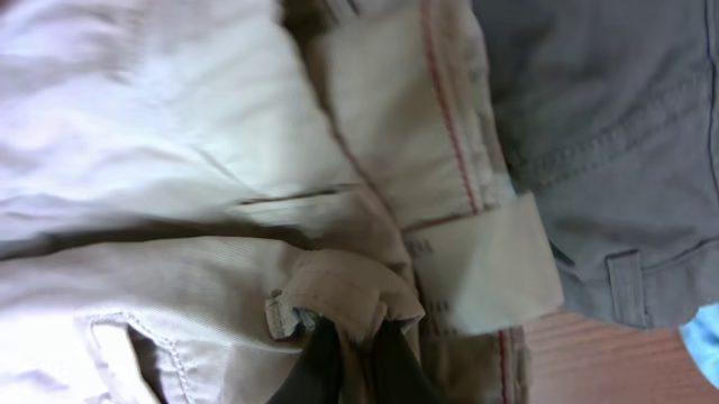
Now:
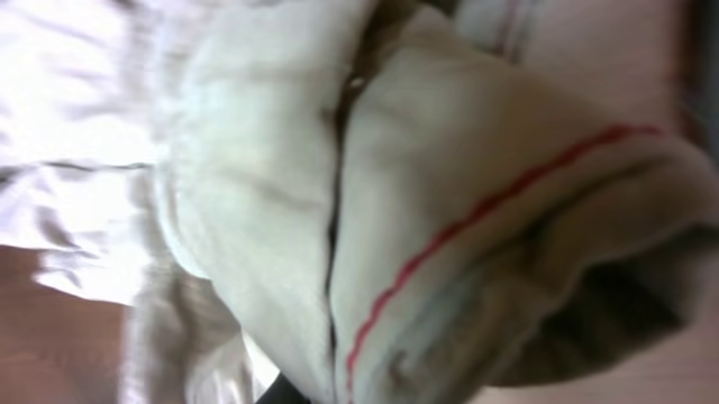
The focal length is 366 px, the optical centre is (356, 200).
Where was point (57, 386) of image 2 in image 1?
out of view
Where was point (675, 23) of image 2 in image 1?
out of view
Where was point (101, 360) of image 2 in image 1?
out of view
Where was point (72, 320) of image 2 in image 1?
out of view
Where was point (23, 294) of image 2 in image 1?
out of view
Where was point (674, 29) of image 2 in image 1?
out of view
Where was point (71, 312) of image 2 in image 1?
out of view
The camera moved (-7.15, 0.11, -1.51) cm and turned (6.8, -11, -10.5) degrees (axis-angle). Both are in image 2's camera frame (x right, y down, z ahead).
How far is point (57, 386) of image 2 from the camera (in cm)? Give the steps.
Same point in image 1: out of view, so can't triangulate
Depth by eye ~ 50.1 cm
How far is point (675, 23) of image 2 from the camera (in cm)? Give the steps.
Same point in image 1: out of view, so can't triangulate
Depth by eye ~ 14.8 cm
